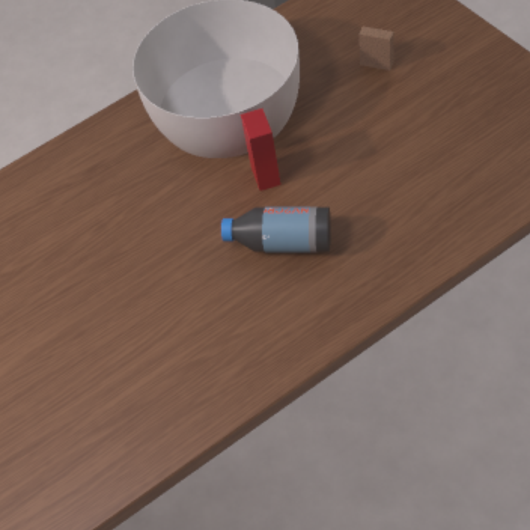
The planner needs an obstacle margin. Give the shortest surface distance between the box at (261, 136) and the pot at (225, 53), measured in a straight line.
around 1.0 cm

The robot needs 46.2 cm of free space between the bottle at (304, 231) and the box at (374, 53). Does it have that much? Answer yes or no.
no

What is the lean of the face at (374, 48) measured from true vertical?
around 0 deg

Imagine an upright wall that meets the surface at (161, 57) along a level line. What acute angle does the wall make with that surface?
around 9 deg

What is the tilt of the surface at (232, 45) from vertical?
around 18 deg

